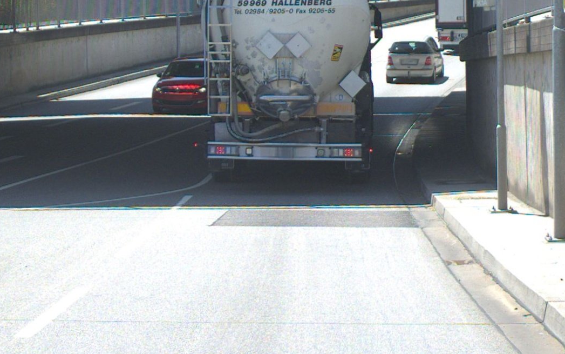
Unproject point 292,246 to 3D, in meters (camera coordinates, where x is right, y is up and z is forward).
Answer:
(0.11, -0.72, 19.38)

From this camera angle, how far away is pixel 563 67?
2042cm

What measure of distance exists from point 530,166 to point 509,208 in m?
2.16

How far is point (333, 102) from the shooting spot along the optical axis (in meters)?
26.8

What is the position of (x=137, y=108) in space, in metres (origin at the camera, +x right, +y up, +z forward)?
(-4.00, 1.86, 51.16)

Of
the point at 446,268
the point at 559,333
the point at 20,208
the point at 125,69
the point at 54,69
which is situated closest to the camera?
the point at 559,333

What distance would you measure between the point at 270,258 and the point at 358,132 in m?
8.77

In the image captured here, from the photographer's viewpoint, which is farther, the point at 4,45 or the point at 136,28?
the point at 136,28

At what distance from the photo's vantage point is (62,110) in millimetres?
51985

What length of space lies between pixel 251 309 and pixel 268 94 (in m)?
12.9

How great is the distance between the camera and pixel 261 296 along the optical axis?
14989mm

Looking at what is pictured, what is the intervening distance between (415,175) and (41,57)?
28283 mm

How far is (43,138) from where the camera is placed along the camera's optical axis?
4124 cm

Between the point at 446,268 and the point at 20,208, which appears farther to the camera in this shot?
the point at 20,208

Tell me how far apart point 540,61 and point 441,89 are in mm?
35442

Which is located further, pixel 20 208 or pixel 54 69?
pixel 54 69

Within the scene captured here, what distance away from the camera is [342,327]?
13.0 m

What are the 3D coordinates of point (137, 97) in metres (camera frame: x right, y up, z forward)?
(-4.38, 2.39, 56.17)

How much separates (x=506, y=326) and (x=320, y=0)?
13.8 m

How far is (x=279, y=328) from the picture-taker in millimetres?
12989

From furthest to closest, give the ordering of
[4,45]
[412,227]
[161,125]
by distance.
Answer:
1. [4,45]
2. [161,125]
3. [412,227]

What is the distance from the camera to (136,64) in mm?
67409

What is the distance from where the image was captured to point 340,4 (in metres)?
26.4
